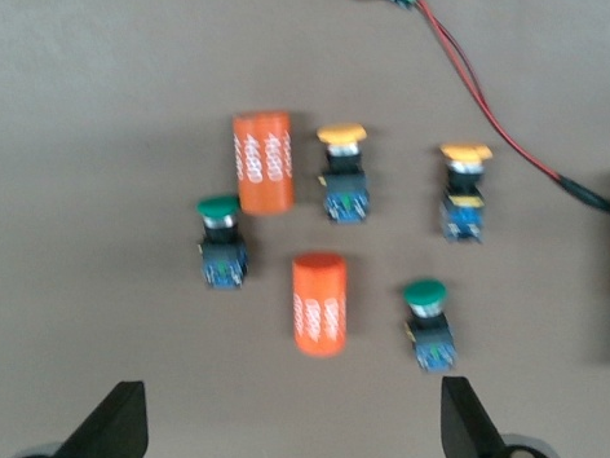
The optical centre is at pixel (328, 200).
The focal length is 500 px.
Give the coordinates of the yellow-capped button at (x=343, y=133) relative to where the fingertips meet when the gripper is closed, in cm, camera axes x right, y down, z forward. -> (2.2, -11.6, 24.2)
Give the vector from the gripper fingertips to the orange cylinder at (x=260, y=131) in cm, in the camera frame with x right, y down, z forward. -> (-4.4, -11.7, 23.3)
